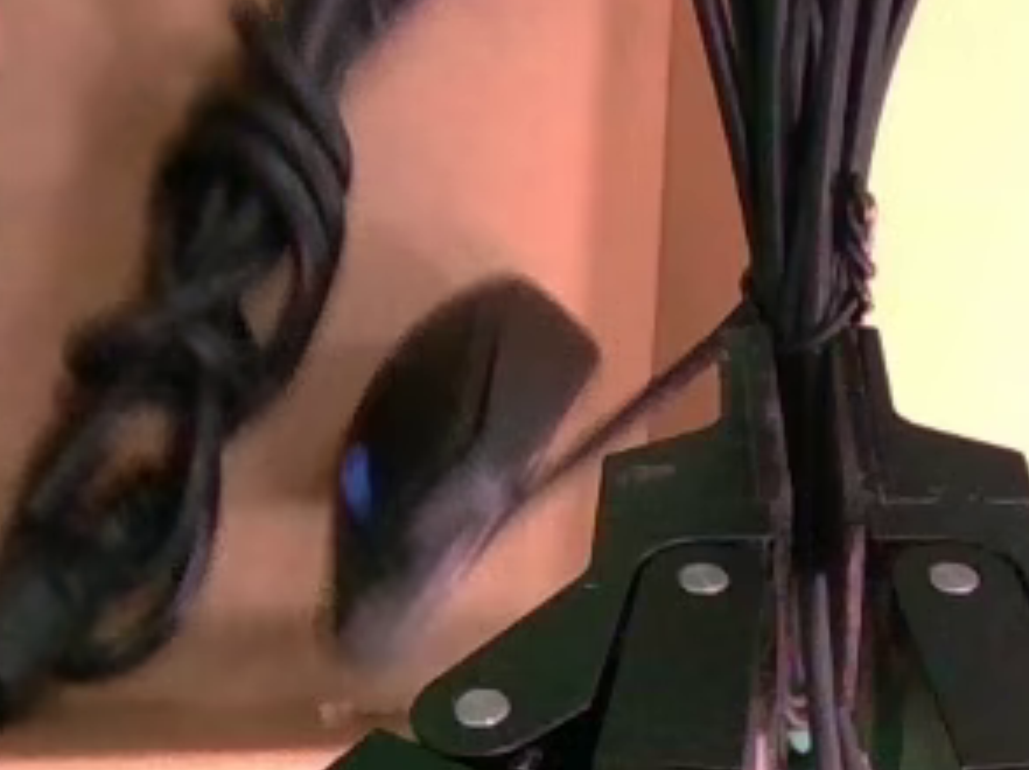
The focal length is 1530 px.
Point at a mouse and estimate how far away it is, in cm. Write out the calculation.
Position in the image: (491, 365)
Edge pixels: (329, 619), (544, 296)
Span in pixels = sqrt((544 - 329)^2 + (619 - 296)^2) = 388 px
Real span ≈ 8.7 cm
Depth = focal length * real span / span in pixels = 1530 * 8.7 / 388 = 34.3 cm
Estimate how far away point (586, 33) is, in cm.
38.7
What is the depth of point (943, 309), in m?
0.45
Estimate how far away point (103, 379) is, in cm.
29.5
